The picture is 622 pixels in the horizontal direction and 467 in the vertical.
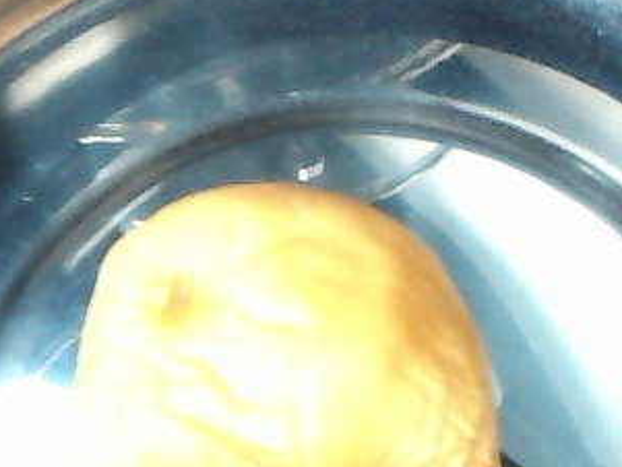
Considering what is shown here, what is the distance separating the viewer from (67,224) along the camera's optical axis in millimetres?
155

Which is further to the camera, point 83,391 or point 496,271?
point 496,271

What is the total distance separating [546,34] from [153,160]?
0.215ft

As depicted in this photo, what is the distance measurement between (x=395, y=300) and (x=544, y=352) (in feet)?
0.226

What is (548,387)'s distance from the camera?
156mm

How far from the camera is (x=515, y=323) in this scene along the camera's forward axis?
15.7cm

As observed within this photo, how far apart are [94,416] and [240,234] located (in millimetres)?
24

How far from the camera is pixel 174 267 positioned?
0.099m

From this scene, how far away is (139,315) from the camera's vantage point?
97 mm

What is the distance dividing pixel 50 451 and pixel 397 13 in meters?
0.089

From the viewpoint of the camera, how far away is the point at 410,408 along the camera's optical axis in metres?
0.090

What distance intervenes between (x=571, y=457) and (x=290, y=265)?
8.0cm

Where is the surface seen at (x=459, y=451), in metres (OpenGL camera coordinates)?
(0.015, -0.021, -0.092)

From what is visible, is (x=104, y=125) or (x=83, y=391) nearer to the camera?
(x=83, y=391)

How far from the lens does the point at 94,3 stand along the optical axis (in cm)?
14.1

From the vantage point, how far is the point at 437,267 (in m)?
0.104

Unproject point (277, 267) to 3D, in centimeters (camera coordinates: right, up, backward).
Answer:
(-0.3, -0.4, -9.5)

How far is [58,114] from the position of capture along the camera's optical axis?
0.148 meters

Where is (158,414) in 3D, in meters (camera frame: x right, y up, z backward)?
(-0.015, -0.018, -0.090)

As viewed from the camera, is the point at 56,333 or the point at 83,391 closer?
the point at 83,391

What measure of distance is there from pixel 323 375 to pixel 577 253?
7.9 cm
